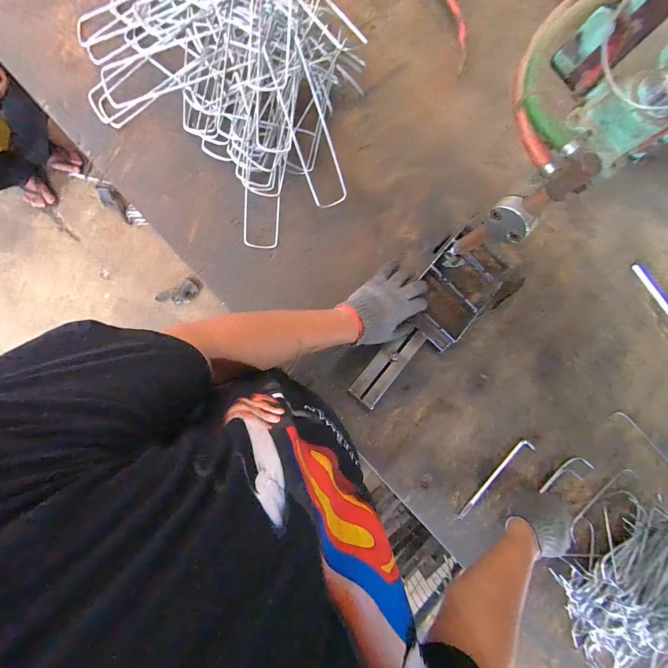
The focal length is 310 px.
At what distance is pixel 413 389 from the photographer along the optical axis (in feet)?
1.833

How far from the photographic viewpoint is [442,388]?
0.567 metres

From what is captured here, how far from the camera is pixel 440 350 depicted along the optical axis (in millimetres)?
557

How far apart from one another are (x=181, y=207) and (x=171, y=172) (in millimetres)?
67

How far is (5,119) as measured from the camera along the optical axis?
43.96 inches

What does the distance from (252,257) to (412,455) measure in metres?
0.465

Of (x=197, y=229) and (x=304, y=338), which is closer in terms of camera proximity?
(x=304, y=338)

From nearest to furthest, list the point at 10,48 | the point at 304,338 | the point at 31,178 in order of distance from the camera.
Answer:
the point at 304,338 < the point at 10,48 < the point at 31,178

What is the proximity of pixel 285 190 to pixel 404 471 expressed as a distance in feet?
1.802

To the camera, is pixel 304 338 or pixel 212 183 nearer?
pixel 304 338

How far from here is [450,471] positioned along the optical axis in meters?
0.586

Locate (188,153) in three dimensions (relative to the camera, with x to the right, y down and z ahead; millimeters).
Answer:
(-258, -320, 545)

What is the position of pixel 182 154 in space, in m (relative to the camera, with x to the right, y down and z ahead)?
(-0.270, -0.319, 0.546)

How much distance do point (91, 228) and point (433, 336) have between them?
1.578 metres

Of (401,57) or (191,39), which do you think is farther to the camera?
(401,57)

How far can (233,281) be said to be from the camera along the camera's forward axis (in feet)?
1.803

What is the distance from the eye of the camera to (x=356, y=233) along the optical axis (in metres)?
0.585

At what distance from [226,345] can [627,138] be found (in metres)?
0.526

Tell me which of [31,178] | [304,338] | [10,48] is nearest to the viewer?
[304,338]

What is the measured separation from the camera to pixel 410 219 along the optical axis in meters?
0.582

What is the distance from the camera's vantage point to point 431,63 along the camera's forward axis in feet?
2.007

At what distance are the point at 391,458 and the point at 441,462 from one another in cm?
10.7

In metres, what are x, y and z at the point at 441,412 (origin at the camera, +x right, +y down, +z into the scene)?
(0.200, 0.146, 0.574)
